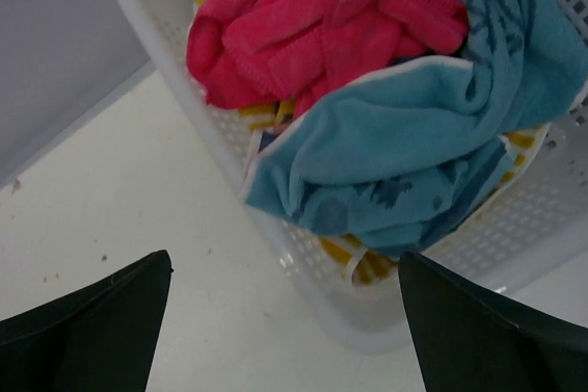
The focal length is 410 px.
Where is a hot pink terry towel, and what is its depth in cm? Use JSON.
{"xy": [322, 21], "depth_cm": 25.1}
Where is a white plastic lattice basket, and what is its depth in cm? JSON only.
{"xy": [555, 213], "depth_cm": 25.5}
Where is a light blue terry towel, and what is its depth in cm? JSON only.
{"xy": [398, 153], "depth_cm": 26.3}
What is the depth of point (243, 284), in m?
0.38
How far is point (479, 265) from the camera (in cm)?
25.2
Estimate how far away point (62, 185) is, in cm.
42.7
